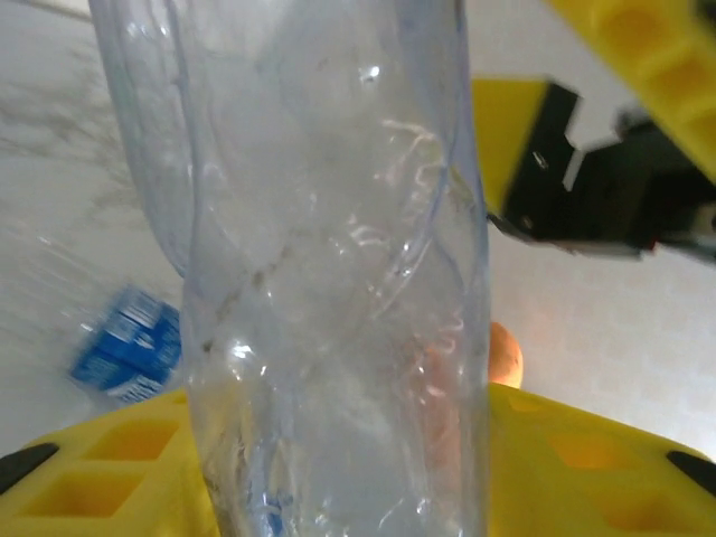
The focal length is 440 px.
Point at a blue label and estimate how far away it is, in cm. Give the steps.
Position in the image: (128, 360)
Opposite edges: (109, 394), (159, 301)
Apparent size = √((159 − 109)² + (394 − 301)²) = 106 px
Physical size ≈ 6.0 cm
Depth = focal length × physical size ÷ apparent size = 440 × 6.0 ÷ 106 = 24.9 cm
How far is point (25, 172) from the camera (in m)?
0.333
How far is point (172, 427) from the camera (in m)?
0.072
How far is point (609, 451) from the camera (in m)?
0.068
